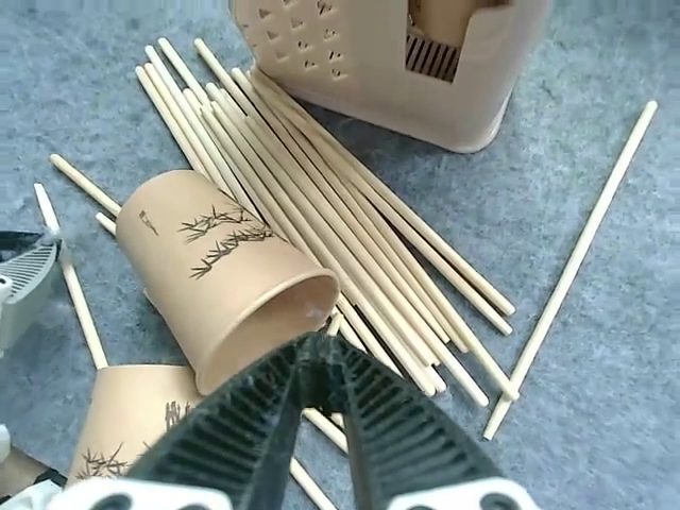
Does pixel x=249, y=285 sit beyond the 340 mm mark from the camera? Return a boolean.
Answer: false
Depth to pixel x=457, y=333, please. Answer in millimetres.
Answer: 239 mm.
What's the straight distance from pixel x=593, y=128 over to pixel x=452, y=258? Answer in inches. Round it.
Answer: approx 4 in
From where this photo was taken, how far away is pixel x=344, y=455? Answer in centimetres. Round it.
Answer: Looks like 24 cm.
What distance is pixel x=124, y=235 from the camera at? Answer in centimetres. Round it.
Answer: Maybe 22 cm.
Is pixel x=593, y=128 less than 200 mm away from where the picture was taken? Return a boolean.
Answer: false
